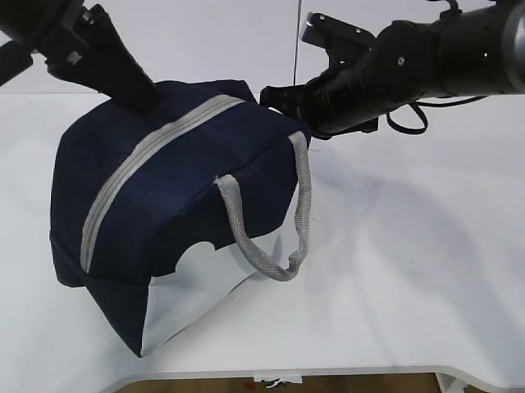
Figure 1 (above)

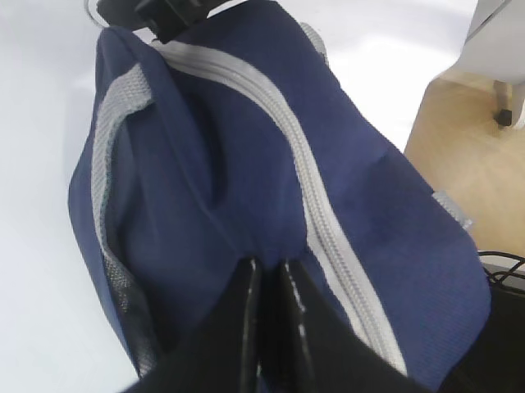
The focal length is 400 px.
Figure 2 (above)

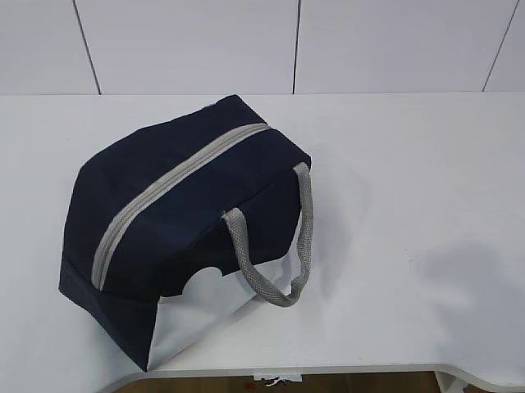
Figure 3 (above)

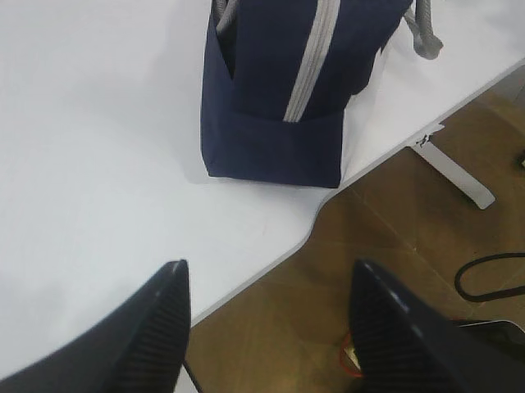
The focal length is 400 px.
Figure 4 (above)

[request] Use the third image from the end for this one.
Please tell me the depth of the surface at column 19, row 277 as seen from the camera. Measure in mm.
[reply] 346 mm
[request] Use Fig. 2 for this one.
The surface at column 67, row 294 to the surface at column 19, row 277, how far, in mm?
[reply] 42 mm
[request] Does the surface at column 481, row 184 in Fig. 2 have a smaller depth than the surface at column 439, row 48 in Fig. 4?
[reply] no
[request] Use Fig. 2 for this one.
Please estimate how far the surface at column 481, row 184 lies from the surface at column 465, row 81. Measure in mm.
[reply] 332 mm
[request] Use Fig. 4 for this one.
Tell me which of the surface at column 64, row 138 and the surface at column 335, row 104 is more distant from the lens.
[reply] the surface at column 64, row 138
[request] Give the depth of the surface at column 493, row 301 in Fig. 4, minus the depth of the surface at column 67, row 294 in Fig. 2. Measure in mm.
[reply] 740 mm
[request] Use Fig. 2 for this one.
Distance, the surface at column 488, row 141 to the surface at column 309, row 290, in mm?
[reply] 1327 mm
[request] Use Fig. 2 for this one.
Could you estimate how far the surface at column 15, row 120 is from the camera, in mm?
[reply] 379 mm
